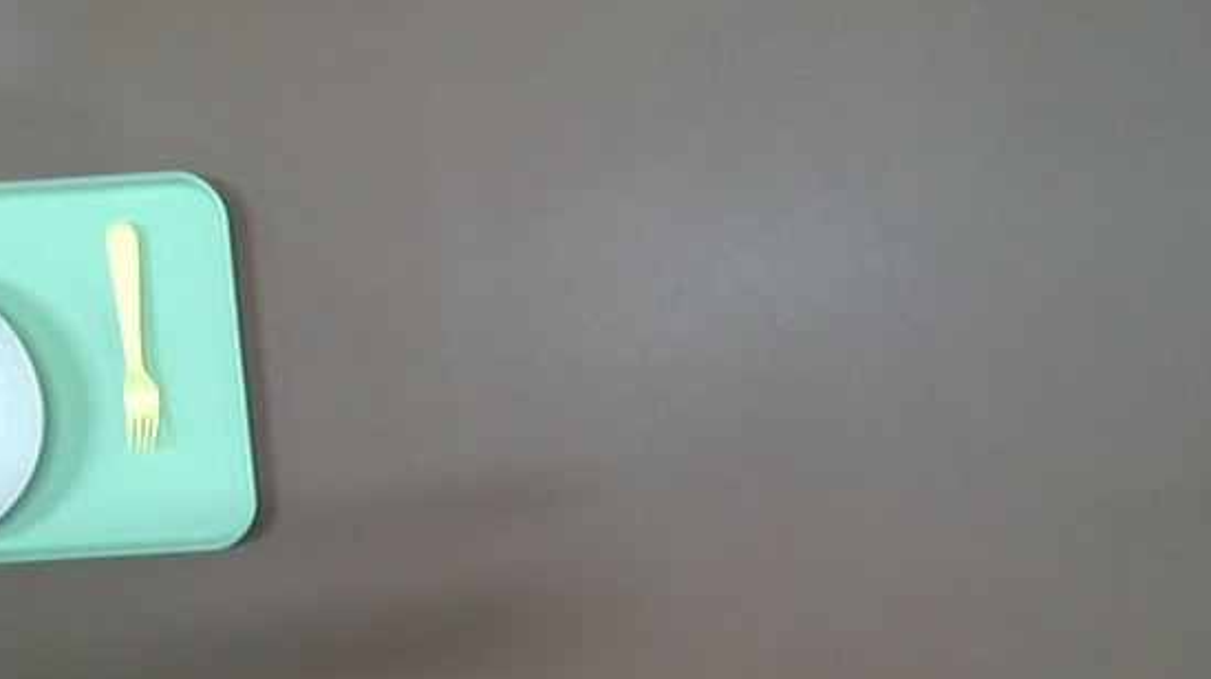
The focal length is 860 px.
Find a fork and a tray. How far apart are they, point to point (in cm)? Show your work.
Fork: pixel (124, 245), depth ≈ 59.5 cm
Tray: pixel (20, 243), depth ≈ 59.7 cm
Offset in the image plane ≈ 7.5 cm
Depth offset = 59.7 - 59.5 = 0.2 cm
Straight-line distance = √(offset in the image plane² + depth offset²) = √(7.5² + 0.2²) = 7.5 cm
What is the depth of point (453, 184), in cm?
59.1
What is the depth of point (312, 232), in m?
0.60
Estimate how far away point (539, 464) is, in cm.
61.3
